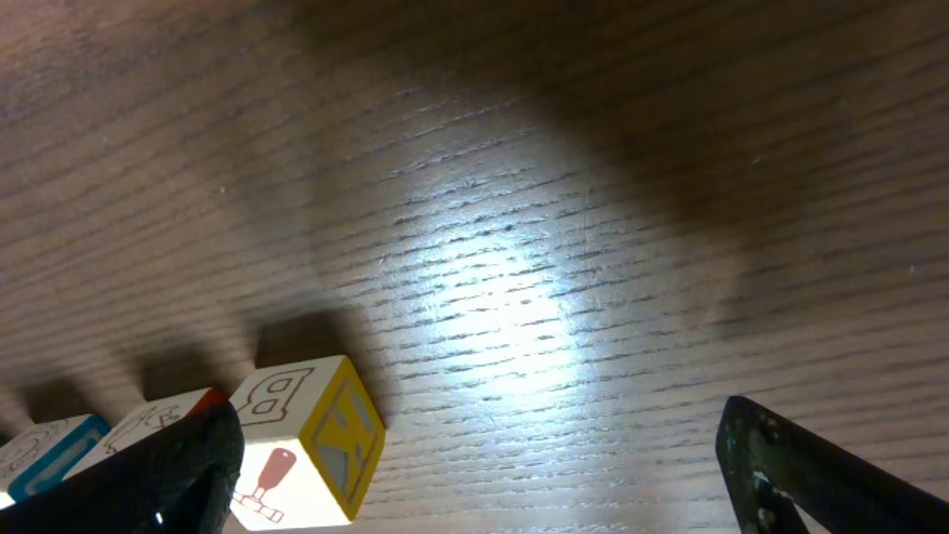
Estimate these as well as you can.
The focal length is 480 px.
Q: I want to know how far the blue-sided block at (x=45, y=451) is from the camera. (in mm)
A: 142 mm
Q: What two moves in the plane at right angles to the fingers would put the TCP in line with the blue-sided block at (x=45, y=451)? (in mm)
A: 127 mm to the left, 38 mm down
